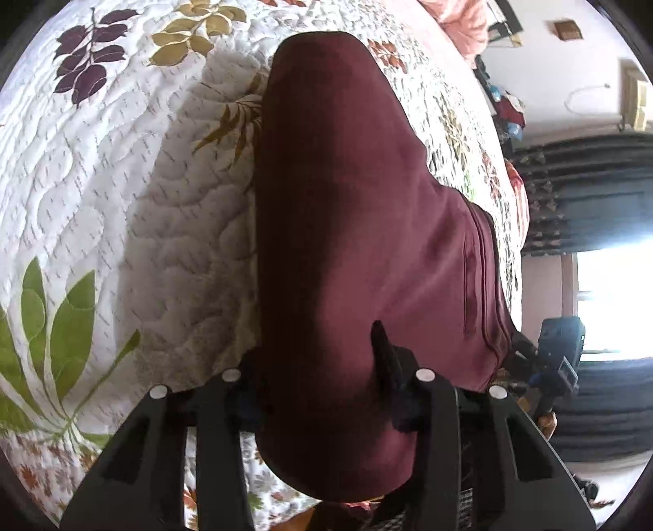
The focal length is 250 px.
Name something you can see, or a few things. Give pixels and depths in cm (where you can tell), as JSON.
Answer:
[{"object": "bright window", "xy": [611, 302]}, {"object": "floral quilt", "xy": [122, 184], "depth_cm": 7.7}]

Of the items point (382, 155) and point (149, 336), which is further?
point (382, 155)

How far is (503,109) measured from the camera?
1.386 metres

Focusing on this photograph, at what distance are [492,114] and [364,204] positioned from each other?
7.541ft

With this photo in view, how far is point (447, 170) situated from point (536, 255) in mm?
2618

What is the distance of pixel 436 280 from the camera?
6.59 inches

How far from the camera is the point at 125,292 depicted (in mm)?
80

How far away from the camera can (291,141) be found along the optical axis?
0.098 metres

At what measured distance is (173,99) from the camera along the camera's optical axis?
88 millimetres

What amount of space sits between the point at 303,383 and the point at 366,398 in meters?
0.026

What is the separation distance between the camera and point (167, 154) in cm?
9.0

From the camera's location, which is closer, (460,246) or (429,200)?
(429,200)

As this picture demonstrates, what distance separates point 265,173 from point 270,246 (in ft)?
0.113

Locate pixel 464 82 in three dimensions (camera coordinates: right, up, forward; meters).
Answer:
(0.457, 0.622, 0.571)

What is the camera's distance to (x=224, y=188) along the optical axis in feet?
0.365

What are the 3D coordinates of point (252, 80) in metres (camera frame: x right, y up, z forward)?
(-0.047, 0.116, 0.117)

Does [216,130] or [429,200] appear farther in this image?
[429,200]

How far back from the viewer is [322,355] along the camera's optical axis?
89 millimetres
